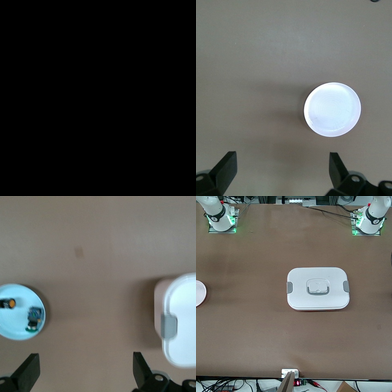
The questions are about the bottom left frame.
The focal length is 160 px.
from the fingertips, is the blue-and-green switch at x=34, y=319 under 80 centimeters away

Yes.

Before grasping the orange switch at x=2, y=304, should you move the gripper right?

No.

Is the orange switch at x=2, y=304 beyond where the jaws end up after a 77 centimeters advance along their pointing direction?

No.

